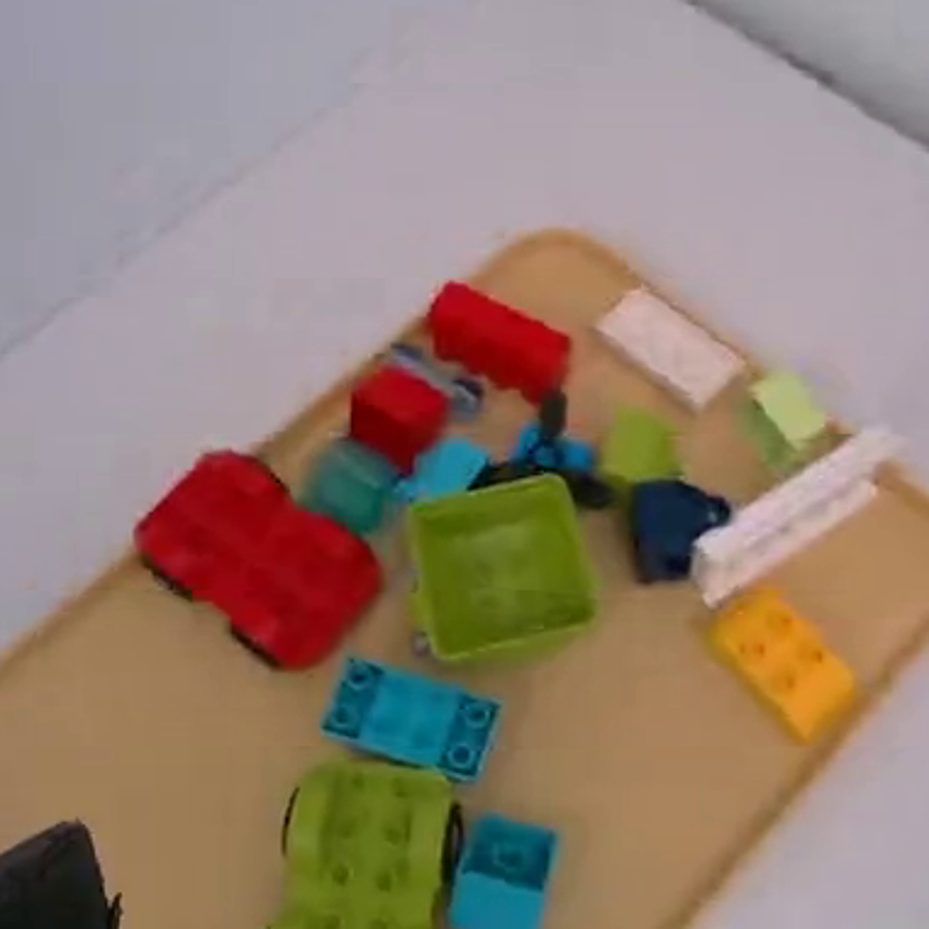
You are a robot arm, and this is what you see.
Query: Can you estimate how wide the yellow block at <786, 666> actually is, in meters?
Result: I'd estimate 0.036 m.
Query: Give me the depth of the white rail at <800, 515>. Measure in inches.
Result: Estimated at 14.9 in.
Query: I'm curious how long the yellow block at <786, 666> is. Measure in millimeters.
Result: 60 mm, roughly.
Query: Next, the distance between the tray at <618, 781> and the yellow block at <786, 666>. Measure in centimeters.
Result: They're about 8.0 cm apart.
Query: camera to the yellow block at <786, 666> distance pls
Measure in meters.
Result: Approximately 0.373 m.
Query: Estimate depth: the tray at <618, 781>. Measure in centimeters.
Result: Close to 37.3 cm.
